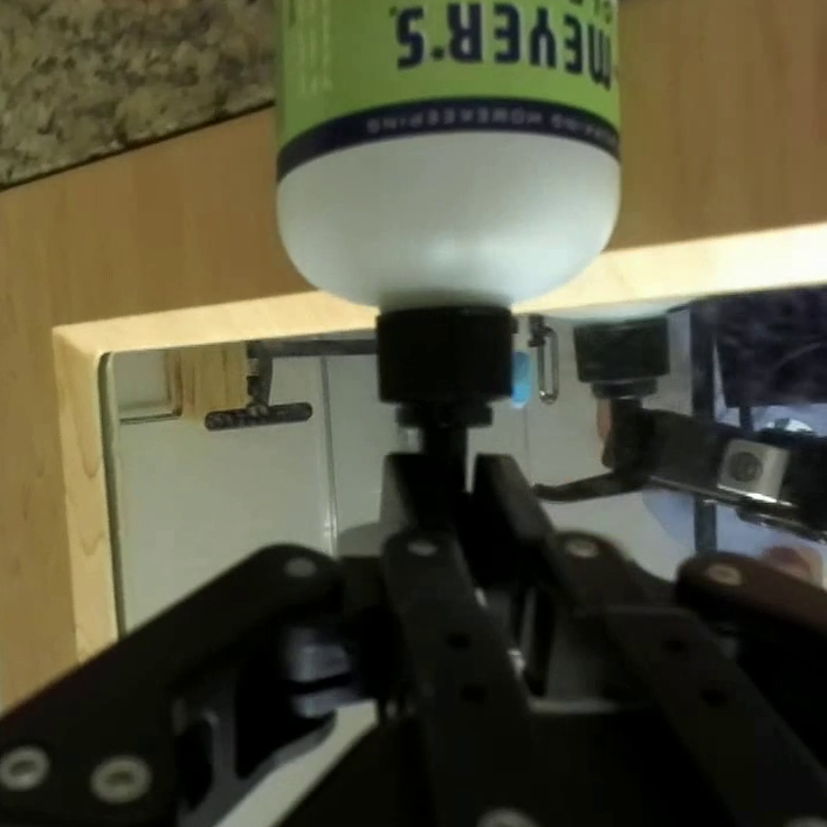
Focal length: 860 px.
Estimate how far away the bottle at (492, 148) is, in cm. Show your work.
Real span ≈ 6.5 cm
Edges: (276, 148), (620, 148)
Span in the image = 620 − 276 = 344 px
Distance = focal length × real span ÷ span in the image = 860 × 6.5 ÷ 344 = 16.2 cm
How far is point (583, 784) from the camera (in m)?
0.085
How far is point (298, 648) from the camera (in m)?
0.117
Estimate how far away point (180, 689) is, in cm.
9.5
